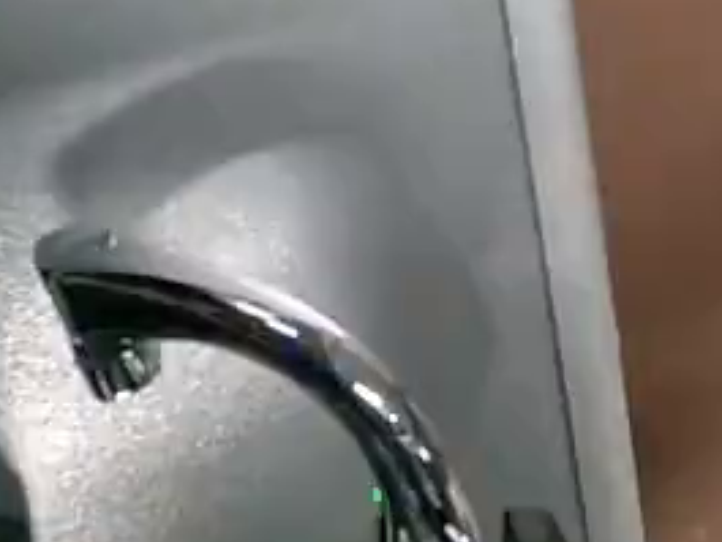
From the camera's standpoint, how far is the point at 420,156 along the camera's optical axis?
149 mm

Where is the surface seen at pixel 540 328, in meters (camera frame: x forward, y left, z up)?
(0.164, -0.027, -0.008)

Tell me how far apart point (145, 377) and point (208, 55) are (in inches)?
1.76

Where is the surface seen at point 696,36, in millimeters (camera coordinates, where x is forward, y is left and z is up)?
(336, -106, 75)

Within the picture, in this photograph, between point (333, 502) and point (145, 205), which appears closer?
point (145, 205)

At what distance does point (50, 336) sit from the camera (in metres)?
0.14

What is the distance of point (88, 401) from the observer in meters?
0.15

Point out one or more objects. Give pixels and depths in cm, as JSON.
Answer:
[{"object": "folding handle", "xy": [341, 390], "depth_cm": 13.8}]

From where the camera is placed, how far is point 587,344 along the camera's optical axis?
0.17m

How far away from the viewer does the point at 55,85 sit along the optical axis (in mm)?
131

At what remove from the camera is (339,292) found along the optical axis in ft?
0.50

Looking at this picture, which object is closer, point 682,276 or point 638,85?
point 638,85

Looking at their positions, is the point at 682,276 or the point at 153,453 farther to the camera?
the point at 682,276

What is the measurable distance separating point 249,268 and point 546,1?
0.183 ft

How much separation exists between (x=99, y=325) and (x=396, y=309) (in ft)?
0.14

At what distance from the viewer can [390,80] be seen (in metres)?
0.14

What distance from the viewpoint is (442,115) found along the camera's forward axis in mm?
148

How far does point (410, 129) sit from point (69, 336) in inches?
2.13
